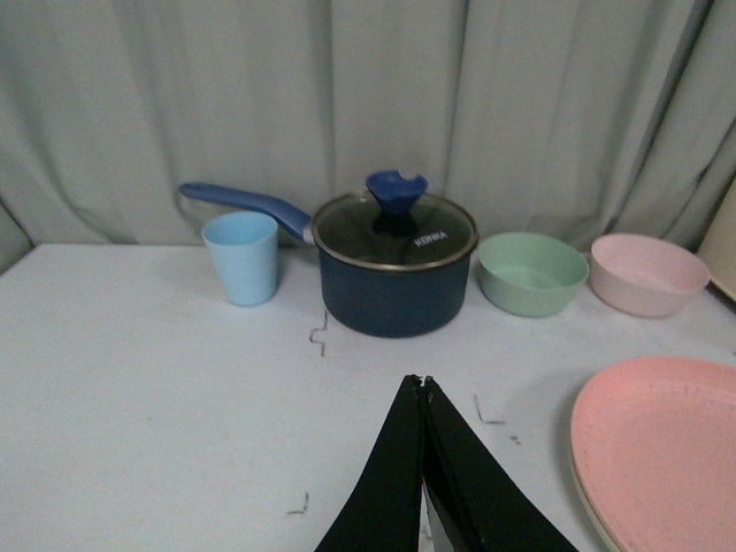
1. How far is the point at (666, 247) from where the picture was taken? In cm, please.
around 54.1cm
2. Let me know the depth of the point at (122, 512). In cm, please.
around 31.7cm
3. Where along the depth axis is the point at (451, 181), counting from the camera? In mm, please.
around 520mm
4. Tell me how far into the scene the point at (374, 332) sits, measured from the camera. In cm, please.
around 46.5cm
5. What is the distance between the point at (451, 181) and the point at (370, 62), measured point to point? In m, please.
around 0.155m
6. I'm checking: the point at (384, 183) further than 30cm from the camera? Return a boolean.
true
